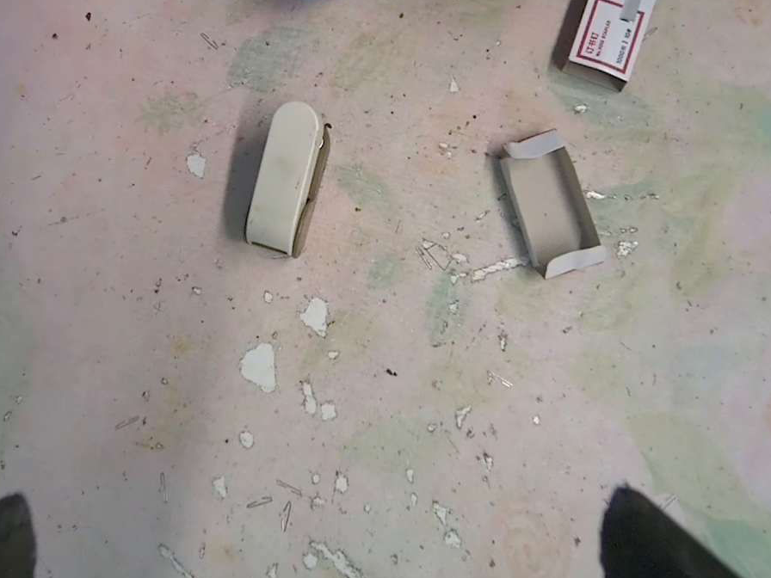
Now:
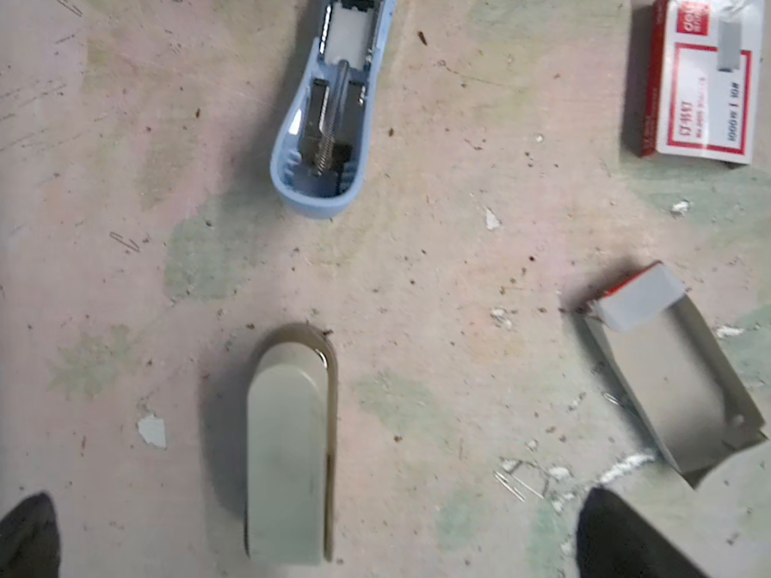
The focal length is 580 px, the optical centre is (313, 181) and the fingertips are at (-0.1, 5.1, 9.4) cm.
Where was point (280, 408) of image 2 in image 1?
[290, 128]
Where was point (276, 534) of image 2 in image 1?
[268, 211]
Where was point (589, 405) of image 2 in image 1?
[490, 219]
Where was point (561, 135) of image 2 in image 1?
[512, 44]
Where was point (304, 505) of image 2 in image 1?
[291, 196]
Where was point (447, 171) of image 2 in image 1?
[432, 48]
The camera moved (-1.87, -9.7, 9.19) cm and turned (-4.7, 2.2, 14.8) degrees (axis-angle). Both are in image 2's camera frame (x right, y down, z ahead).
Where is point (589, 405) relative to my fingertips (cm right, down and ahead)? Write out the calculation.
In image 1: (490, 219)
Lens distortion: small
Corrected for the turn = (490, 219) rotated by (4.7, -2.2, -14.8) degrees = (464, 129)
Shift in y = 129 - 405 = -276 px
Pixels from centre = 129 - 181 = -52 px
Depth = (focal length * move down - pixels from centre * move ahead) / shift = (580 * (-9.7) - (-52) * 9.19) / (-276) = (-5626 - (-477.88)) / (-276) = -5148.12 / (-276) = 18.7 cm
Right of the camera ~ 8.9 cm
Down from the camera ~ 6.7 cm
From the fingertips = (right, down, depth) - fingertips = (8.9, 6.7, 18.7) - (-0.1, 5.1, 9.4) = (9.0, 1.6, 9.3) cm
Would closing now pinch that exact spot? no
